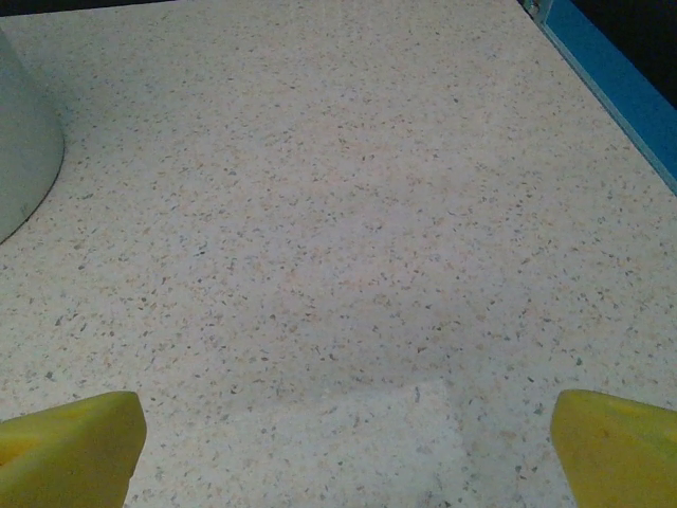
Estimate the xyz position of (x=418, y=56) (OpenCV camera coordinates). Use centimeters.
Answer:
(7.1, -18.2, 37.2)

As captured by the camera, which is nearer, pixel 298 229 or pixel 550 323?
pixel 550 323

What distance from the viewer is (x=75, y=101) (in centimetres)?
34.9

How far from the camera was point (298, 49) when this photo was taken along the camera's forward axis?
15.12 inches

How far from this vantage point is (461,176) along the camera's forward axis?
0.942 ft

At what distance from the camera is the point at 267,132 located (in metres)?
0.319

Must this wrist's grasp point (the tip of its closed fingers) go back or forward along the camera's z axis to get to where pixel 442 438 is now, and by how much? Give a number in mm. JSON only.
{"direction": "forward", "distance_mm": 100}

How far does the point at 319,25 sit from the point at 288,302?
1.005ft

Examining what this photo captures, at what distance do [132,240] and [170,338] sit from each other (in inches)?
3.07

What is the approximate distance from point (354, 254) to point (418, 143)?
0.110m

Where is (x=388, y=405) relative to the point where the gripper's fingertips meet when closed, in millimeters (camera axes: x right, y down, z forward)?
(22, 38, 109)

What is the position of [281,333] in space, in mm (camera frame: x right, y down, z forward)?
(-32, 41, 225)

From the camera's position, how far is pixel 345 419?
0.654ft

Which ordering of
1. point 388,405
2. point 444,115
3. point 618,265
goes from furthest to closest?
point 444,115
point 618,265
point 388,405

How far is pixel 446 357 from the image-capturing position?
216mm

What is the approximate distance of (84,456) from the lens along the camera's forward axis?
73 millimetres

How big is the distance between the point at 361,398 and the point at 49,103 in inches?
12.86

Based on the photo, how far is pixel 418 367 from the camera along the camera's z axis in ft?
0.698

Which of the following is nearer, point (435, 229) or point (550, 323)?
point (550, 323)

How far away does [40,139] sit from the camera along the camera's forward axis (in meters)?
0.282

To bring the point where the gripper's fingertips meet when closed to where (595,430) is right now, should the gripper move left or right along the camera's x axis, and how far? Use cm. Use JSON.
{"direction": "right", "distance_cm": 4.8}

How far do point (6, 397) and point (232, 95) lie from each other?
0.857 feet

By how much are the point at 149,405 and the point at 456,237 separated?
0.642 ft

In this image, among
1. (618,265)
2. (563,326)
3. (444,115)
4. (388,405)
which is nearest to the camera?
(388,405)

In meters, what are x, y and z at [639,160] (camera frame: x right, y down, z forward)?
(0.213, -0.070, 0.292)

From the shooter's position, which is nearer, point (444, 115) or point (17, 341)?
point (17, 341)

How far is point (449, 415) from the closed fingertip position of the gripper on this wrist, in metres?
0.125
